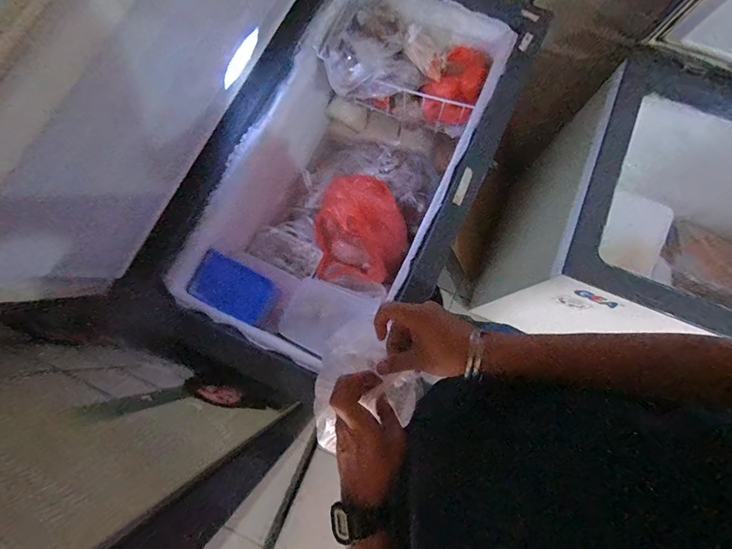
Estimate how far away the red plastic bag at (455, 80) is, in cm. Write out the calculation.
Endpoints: (472, 47), (434, 124)
True span ≈ 22.9 cm
Apparent span = √((472 − 434)² + (124 − 47)²) = 86 px
Focal length ≈ 350 px
Depth = focal length × true span ÷ apparent span = 350 × 22.9 ÷ 86 = 93.2 cm
